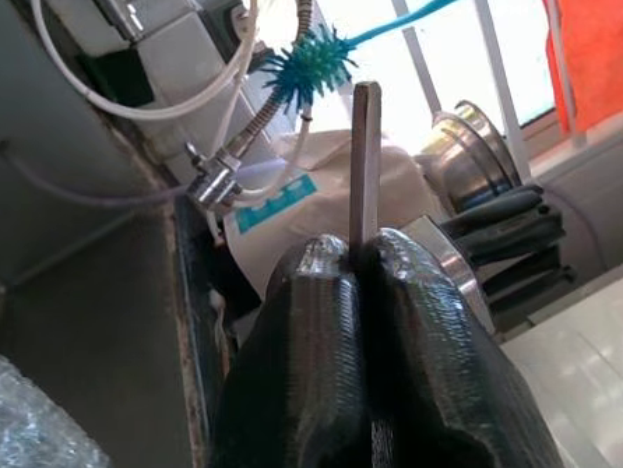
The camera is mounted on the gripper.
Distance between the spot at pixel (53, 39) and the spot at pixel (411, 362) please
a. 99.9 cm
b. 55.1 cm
b
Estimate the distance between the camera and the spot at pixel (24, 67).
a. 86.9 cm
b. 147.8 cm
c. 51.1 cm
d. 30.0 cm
c
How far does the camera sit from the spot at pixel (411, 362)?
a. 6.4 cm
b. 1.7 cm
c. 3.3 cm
a
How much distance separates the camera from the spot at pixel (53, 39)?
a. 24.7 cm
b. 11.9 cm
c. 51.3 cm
c
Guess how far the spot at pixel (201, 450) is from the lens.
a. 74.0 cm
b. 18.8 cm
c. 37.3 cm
c
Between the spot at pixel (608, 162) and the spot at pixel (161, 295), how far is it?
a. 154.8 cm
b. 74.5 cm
b
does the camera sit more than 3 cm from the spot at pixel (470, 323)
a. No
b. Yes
b
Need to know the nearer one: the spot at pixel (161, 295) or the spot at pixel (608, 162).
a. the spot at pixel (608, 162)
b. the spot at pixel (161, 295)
b
